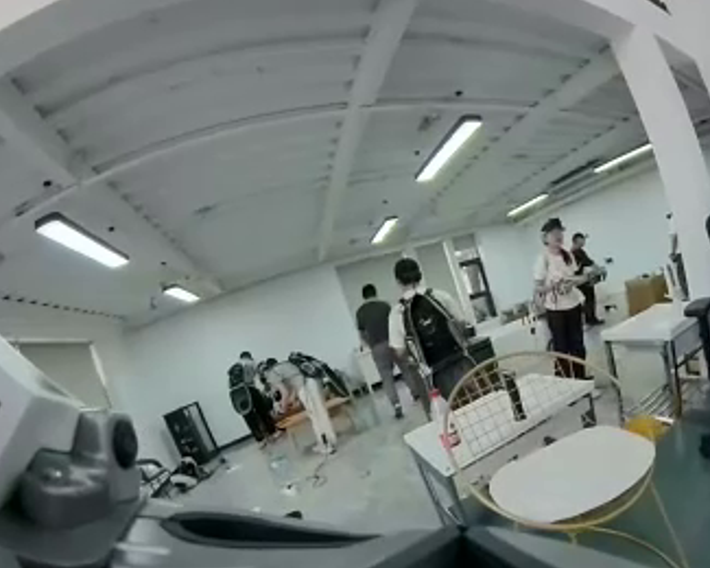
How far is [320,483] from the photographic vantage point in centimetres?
290.8

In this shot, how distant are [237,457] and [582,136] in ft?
23.021

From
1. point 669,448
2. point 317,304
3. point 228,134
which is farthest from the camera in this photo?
point 317,304

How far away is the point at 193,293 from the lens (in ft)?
16.645

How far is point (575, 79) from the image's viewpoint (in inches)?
95.24

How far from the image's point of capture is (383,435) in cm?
353.9

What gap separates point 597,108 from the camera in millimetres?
3013

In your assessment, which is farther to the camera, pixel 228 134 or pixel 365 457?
pixel 365 457

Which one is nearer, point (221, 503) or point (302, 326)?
point (221, 503)

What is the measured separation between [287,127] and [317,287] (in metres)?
3.677

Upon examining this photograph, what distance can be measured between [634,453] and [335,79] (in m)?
2.685

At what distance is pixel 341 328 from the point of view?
604.3cm

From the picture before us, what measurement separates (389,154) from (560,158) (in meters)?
2.860

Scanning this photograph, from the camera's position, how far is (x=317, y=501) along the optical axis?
8.405 feet

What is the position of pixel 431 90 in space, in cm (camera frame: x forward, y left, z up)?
(264.0, -54.2, 164.3)

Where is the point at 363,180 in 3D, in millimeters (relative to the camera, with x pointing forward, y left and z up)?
(4146, -75, 1267)

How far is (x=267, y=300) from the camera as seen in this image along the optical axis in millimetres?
6089

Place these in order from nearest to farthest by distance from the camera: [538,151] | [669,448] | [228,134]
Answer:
[669,448] < [228,134] < [538,151]

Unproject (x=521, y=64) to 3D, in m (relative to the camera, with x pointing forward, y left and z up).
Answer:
(2.347, -1.203, 1.897)

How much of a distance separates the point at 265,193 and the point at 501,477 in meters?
3.640

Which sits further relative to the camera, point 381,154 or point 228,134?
point 381,154

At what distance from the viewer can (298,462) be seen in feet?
12.234

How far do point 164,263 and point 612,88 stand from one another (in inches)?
219.71
